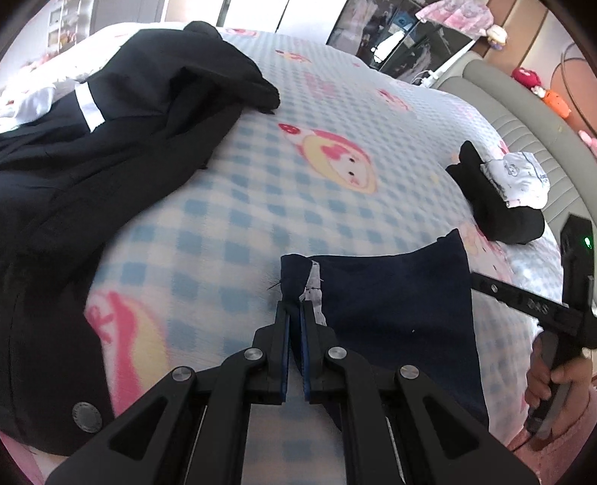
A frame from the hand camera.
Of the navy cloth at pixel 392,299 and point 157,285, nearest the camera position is point 157,285.
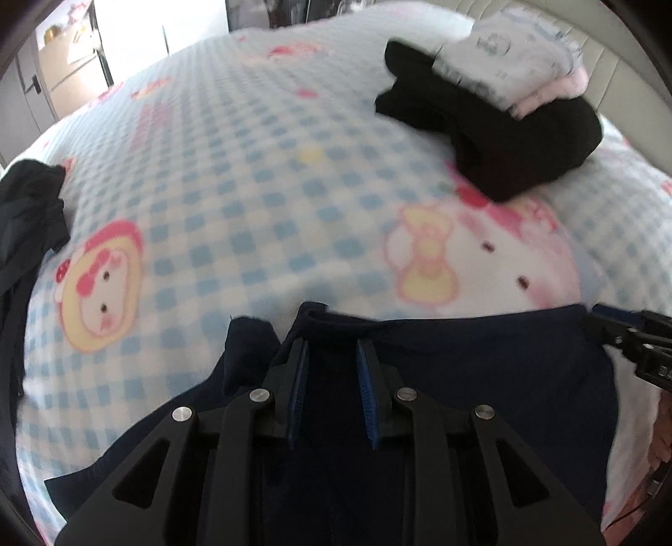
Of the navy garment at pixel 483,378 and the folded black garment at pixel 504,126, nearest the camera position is the navy garment.
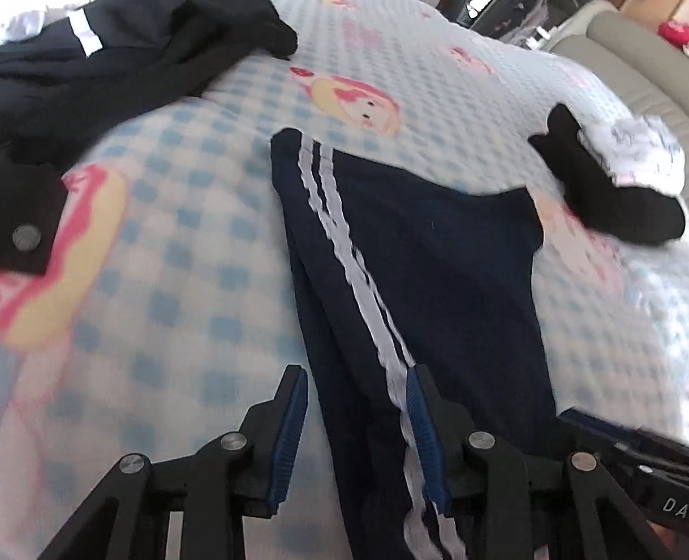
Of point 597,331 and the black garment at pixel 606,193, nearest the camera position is point 597,331.
